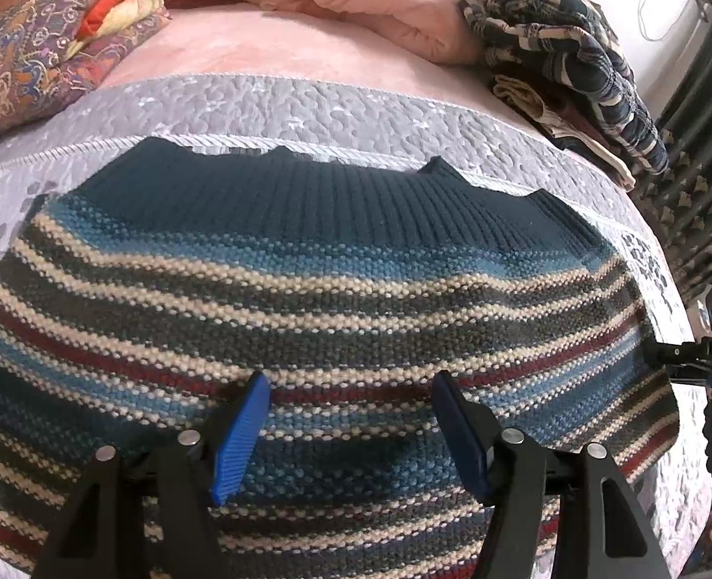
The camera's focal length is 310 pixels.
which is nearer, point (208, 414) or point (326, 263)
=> Point (208, 414).
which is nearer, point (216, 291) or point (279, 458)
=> Point (279, 458).
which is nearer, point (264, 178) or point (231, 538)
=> Point (231, 538).
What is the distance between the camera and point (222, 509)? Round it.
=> 3 inches.
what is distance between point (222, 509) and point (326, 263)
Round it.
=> 5 inches.
